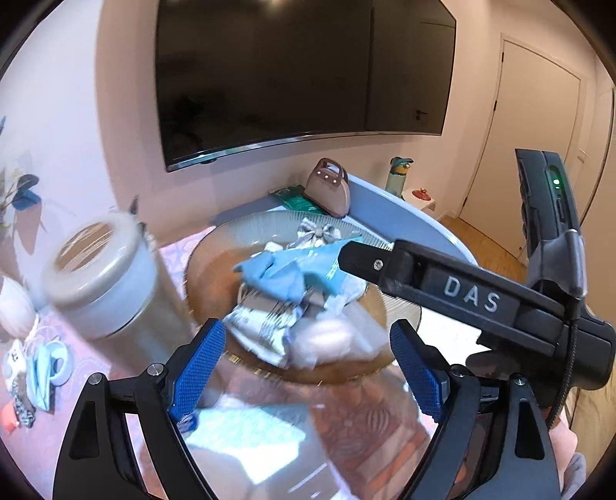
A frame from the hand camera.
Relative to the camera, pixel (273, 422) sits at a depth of 149 mm.
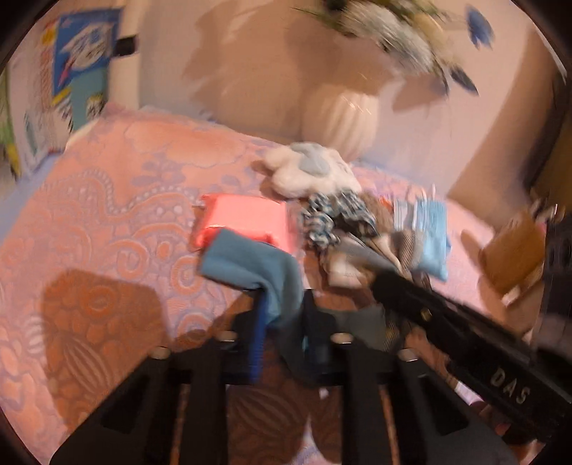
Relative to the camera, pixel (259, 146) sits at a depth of 236 mm.
